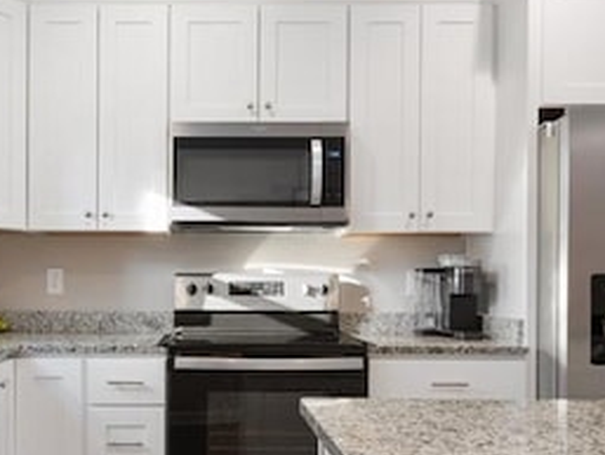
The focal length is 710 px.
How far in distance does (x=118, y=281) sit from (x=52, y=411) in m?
0.80

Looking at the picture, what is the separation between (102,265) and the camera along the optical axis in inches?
127

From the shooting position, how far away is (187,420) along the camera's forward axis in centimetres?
260

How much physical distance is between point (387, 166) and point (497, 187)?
457 millimetres

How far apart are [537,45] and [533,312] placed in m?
1.00

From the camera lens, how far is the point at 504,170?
10.1ft

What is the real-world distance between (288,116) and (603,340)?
4.76 feet

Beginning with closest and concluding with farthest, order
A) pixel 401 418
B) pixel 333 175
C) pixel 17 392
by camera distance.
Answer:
pixel 401 418, pixel 17 392, pixel 333 175

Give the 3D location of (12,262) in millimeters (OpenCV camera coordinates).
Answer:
(-1352, 163, 3153)

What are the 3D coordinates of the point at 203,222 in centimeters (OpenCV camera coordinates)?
(-42, -2, 293)

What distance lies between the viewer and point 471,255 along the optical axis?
11.1ft

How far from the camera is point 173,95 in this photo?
298 cm

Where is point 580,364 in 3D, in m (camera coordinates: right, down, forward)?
(0.94, 0.48, 2.62)

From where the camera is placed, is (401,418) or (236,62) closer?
(401,418)

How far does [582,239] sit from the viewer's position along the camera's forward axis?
8.68 ft

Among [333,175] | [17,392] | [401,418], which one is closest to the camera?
[401,418]

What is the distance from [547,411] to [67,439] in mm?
1877

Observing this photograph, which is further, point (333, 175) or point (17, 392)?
point (333, 175)

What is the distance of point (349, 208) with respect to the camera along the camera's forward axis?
3040mm

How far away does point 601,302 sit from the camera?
8.67 ft

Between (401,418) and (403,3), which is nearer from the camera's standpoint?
(401,418)

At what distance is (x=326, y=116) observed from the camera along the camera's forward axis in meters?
3.07

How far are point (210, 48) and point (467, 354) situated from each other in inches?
62.9
